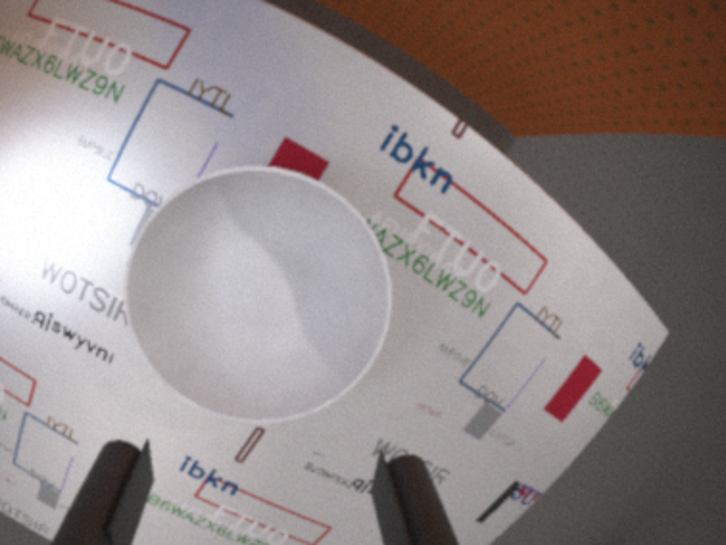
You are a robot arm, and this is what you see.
What's the camera depth reading for the bowl @ 258,294? Roughly is fine. 34 cm
Where along the depth axis is the spot at pixel 225,10, counting from the camera? Roughly is fine. 28 cm
For this image, determine the depth of the spot at pixel 484,192. Roughly is fine. 35 cm
